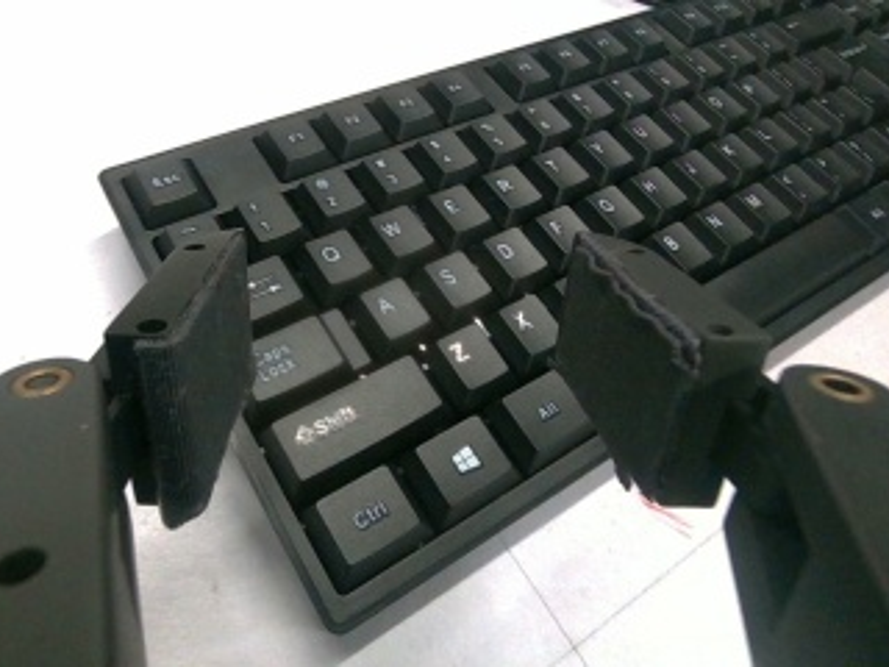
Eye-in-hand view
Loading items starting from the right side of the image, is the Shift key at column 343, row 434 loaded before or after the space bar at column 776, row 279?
After.
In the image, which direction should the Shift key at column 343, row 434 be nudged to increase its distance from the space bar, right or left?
Left.
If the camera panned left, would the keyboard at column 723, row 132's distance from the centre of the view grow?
Yes.
